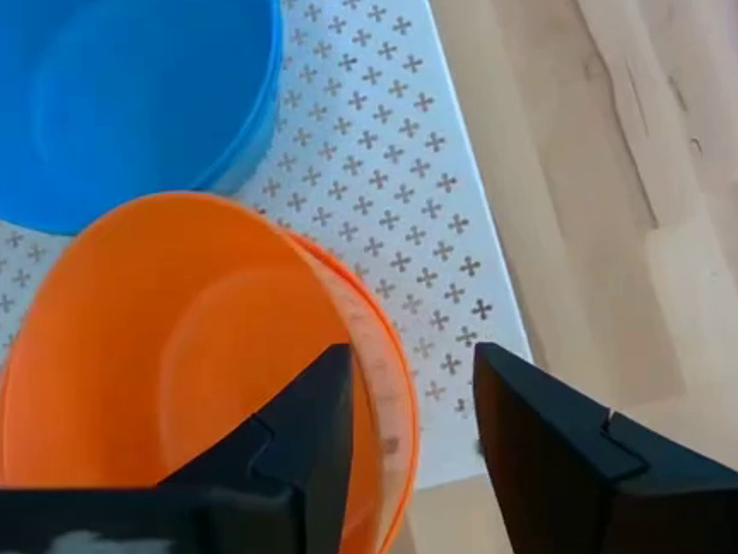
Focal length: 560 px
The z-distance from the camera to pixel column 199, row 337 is 0.186 m.
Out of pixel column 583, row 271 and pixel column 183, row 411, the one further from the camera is pixel column 583, row 271.
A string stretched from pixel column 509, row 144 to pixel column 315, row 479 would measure 0.310 m.
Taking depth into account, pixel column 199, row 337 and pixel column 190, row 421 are 0.029 m apart.
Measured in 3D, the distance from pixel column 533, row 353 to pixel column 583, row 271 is 0.057 m.
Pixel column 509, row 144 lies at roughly 0.342 m from the camera.
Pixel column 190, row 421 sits 0.188 m from the camera.
